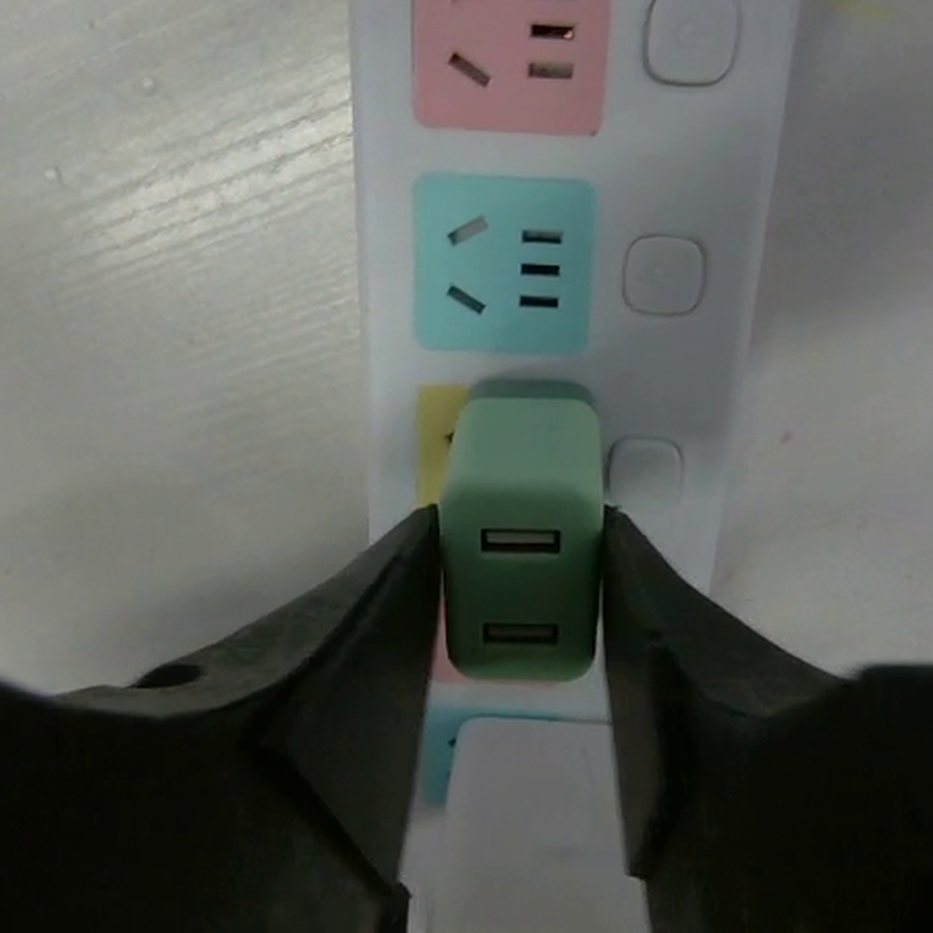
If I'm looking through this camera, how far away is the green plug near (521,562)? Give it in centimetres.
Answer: 13.4 centimetres
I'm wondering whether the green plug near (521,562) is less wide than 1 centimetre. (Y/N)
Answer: N
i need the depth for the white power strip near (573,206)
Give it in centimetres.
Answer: 14.9 centimetres
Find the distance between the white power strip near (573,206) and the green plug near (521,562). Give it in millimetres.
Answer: 65 millimetres
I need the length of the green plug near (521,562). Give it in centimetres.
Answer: 5.5 centimetres
